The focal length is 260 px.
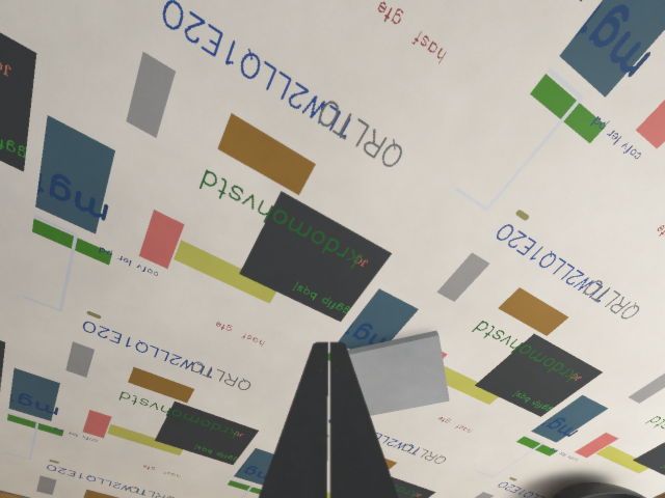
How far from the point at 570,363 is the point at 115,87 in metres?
0.344

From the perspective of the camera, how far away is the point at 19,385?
212 mm

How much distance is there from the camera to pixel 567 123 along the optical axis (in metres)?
0.135

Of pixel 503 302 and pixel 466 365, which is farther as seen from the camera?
pixel 466 365

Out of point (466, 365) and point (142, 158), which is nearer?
point (142, 158)

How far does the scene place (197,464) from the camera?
0.841ft

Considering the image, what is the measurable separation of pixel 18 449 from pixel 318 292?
33.6cm

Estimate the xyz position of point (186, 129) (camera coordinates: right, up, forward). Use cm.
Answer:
(-7.6, 6.2, 13.6)

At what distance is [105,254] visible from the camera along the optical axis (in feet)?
0.540

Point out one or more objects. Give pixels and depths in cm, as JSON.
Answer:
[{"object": "tile", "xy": [401, 372], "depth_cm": 19.9}]

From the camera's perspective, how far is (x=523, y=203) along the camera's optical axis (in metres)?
0.152

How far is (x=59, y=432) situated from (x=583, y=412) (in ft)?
1.519

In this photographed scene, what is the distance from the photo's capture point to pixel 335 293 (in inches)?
6.94

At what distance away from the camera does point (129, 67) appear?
0.409 ft

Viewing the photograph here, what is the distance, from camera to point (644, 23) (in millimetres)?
118

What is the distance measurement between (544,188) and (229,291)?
20.1 centimetres

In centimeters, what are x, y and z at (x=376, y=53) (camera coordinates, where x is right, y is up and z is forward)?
(2.1, 9.2, 12.2)

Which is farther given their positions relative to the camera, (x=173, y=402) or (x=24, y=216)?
(x=173, y=402)
